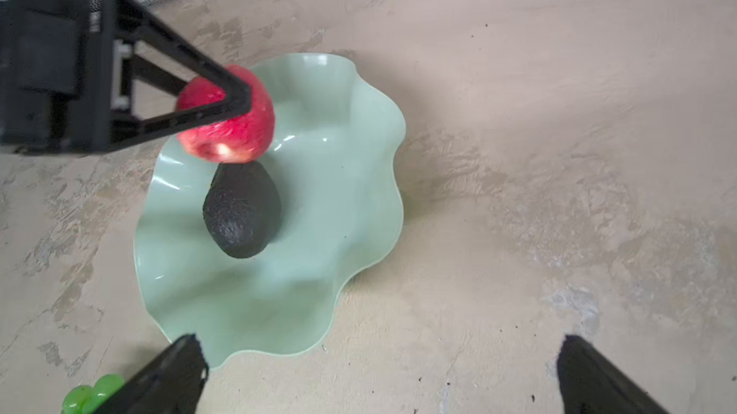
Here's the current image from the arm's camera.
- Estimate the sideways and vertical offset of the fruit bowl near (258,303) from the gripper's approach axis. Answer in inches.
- Move 3.7 inches to the left and 5.5 inches down.
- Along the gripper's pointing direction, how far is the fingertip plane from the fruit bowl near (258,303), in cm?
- Around 14.6 centimetres to go.
